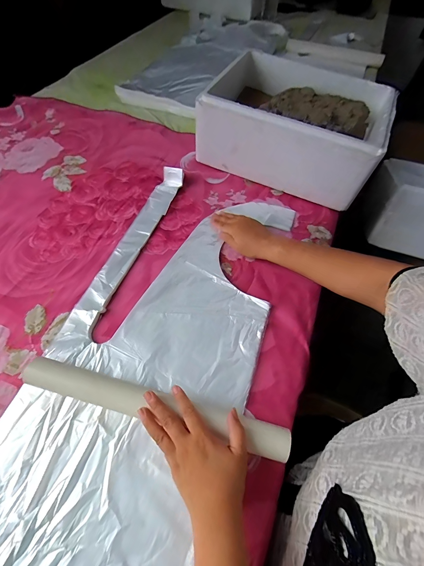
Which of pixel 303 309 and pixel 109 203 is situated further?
pixel 109 203

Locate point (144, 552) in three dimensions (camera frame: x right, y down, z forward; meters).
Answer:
(-0.076, 0.304, 0.299)

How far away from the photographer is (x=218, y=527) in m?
0.260

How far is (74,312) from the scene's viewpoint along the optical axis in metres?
0.441

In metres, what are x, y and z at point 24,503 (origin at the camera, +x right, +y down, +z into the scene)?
(-0.224, 0.263, 0.315)

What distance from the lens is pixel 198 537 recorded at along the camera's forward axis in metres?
0.256

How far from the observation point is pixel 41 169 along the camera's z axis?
0.628 m

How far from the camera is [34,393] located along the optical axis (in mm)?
376

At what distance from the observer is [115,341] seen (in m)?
0.421

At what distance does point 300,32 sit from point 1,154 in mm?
1182

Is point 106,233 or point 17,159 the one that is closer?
point 106,233

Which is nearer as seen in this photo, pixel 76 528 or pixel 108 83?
pixel 76 528

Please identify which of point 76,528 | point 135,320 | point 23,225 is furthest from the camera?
point 23,225

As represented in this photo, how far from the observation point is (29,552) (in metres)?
0.295

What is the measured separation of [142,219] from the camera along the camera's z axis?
554 millimetres

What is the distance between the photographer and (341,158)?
0.490m

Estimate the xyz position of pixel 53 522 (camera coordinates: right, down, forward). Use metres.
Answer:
(-0.185, 0.280, 0.309)

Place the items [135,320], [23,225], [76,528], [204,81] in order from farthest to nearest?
[204,81] → [23,225] → [135,320] → [76,528]

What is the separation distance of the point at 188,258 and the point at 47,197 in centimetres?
35.7

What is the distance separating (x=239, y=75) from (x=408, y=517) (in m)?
0.825

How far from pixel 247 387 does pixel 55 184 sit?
59.5 cm

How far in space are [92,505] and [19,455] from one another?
0.115m

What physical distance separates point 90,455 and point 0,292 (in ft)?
1.044
